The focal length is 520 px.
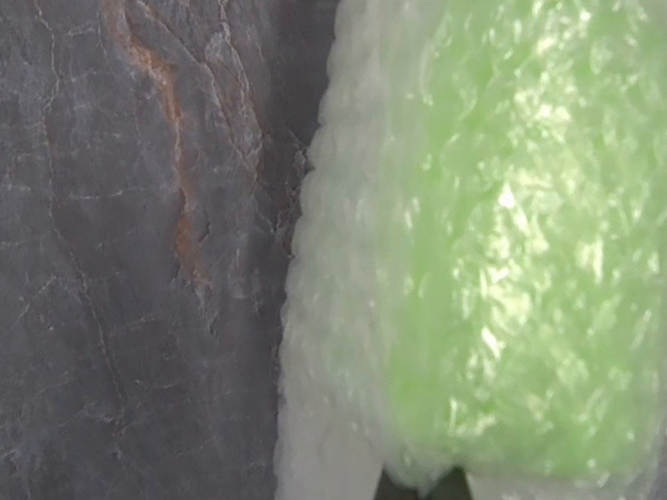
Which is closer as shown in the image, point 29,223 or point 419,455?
point 419,455

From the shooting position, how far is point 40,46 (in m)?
0.205

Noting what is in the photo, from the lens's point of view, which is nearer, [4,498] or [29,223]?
[29,223]

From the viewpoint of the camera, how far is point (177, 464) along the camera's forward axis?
8.61 inches

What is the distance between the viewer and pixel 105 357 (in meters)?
0.219

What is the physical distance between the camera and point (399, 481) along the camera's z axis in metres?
0.086

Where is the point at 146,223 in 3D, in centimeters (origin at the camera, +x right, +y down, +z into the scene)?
(-6.7, -1.1, 20.5)

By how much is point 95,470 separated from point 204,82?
0.147 metres

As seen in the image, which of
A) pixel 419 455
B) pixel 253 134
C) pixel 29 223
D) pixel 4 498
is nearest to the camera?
pixel 419 455

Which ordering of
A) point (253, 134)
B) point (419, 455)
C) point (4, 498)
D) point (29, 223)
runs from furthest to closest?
1. point (4, 498)
2. point (29, 223)
3. point (253, 134)
4. point (419, 455)

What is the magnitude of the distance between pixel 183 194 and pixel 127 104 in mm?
37

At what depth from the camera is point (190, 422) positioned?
21.4cm

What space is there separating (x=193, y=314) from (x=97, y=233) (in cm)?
4.6

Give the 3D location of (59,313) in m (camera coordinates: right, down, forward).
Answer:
(-0.102, 0.021, 0.221)

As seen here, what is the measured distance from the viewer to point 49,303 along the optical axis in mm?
222

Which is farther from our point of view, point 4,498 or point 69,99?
point 4,498

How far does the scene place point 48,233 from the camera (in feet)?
0.712

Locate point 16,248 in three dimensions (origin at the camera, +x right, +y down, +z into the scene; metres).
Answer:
(-0.119, -0.003, 0.222)

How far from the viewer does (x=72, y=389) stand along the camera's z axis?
0.226 m

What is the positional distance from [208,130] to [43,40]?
7.1 cm

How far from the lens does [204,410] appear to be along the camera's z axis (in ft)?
0.694

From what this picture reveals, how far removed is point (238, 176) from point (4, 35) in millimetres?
103
